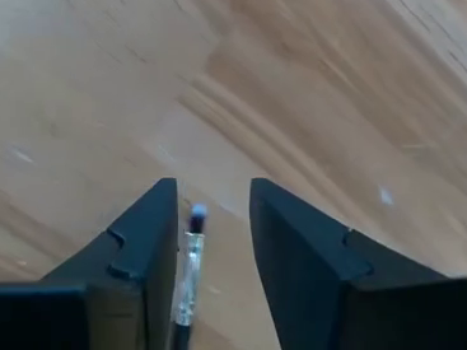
(1) In which direction and by how much should the end effector translate sideways to align with the thin brush @ x=192, y=256?
Solution: left 0.7 cm
(2) 2.6 cm forward along the gripper axis — would that still leave it short of the thin brush @ x=192, y=256?
[A] No
[B] Yes
Solution: [A] No
